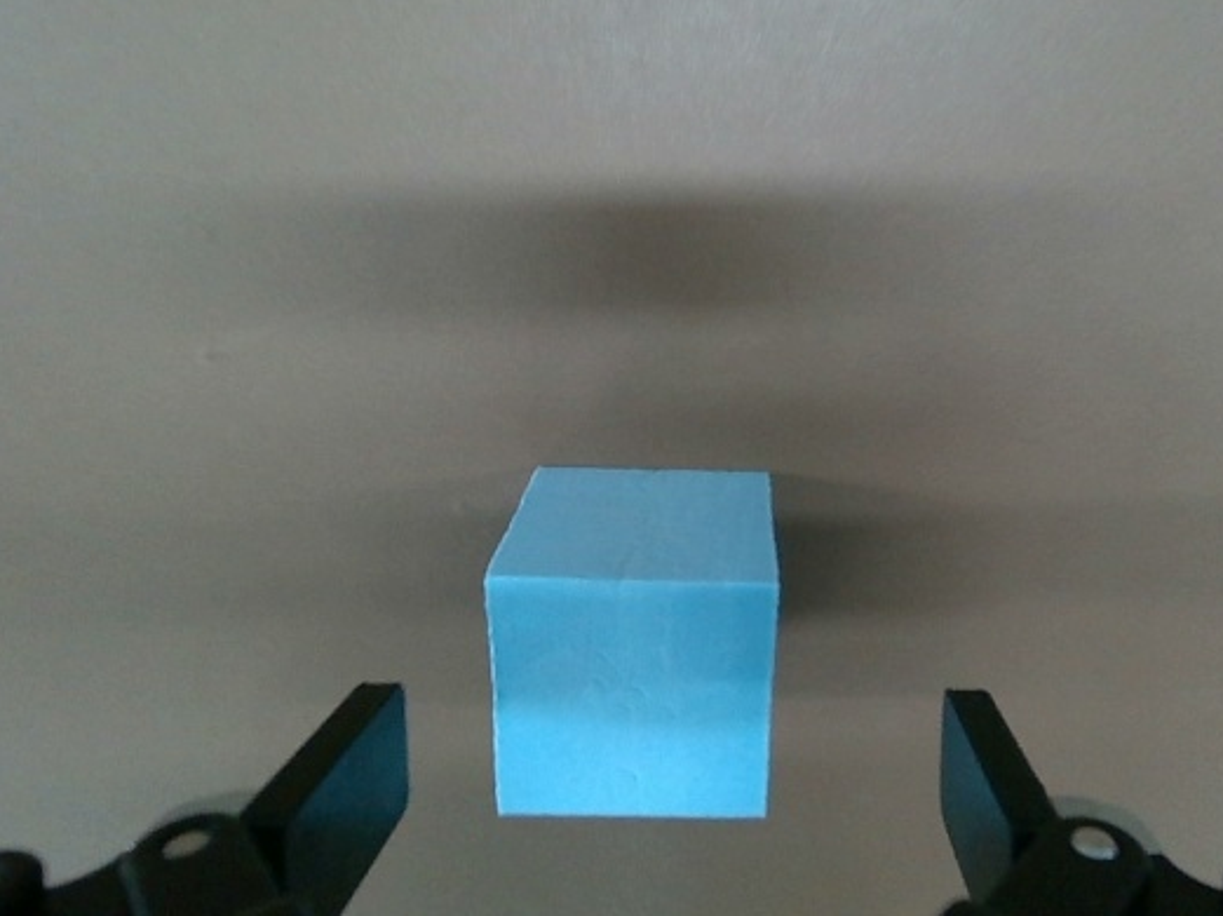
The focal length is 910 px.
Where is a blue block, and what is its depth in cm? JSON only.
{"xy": [630, 586], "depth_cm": 19.0}
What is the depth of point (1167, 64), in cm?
21.5
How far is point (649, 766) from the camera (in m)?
0.201
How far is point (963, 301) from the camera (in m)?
0.232
